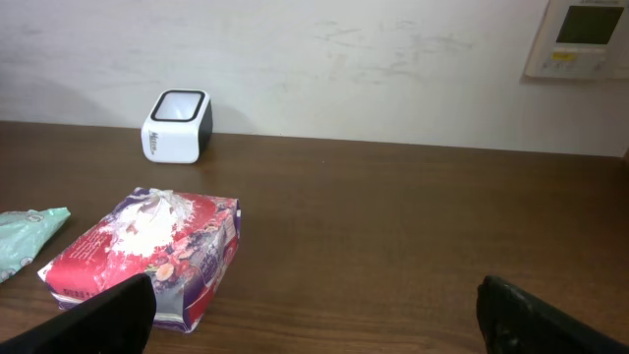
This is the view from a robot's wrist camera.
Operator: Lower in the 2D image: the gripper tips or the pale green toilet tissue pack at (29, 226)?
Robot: In the 2D image, the gripper tips appear lower than the pale green toilet tissue pack at (29, 226).
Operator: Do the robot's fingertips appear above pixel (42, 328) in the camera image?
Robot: Yes.
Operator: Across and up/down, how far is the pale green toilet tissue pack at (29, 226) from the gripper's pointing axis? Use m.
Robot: It's 0.293 metres left and 0.112 metres down.
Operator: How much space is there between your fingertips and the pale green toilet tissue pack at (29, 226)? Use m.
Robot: Around 0.373 metres, I'd say.
